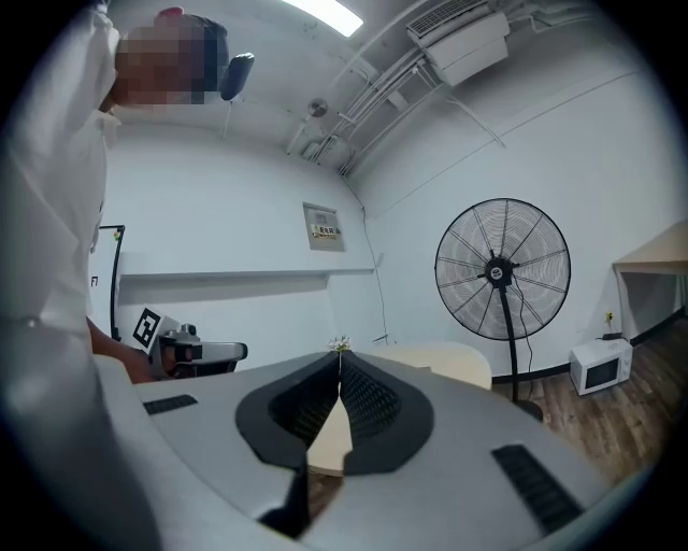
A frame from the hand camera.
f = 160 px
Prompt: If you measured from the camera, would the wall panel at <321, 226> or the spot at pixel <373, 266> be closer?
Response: the wall panel at <321, 226>

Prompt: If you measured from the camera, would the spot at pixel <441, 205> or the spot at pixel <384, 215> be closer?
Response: the spot at pixel <441, 205>

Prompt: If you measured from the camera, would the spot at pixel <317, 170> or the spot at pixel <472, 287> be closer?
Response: the spot at pixel <472, 287>

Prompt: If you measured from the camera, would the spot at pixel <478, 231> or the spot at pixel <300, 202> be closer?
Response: the spot at pixel <478, 231>

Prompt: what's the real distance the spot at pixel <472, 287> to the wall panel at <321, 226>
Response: 1.51 meters

